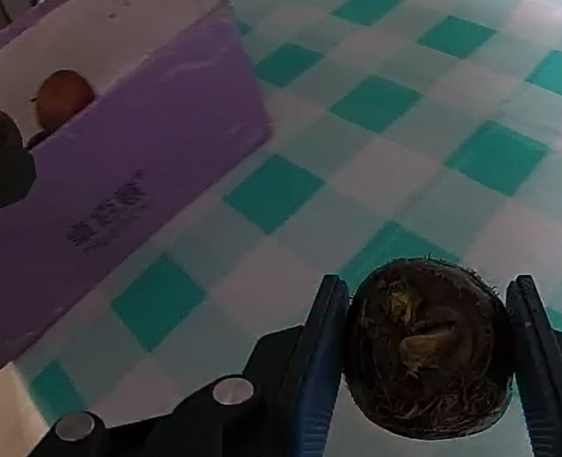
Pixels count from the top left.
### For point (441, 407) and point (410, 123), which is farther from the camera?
point (410, 123)

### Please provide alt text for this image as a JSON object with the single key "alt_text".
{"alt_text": "A gripper with a dark, rounded object between its fingers, beside an open box on a table surface."}

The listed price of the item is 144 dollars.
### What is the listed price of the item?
144 dollars

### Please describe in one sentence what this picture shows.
A dark, round, fibrous object is positioned between the fingers of a gripper above a checked surface, with a purple box containing a round brownish item to the left.

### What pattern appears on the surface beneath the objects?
A checked pattern

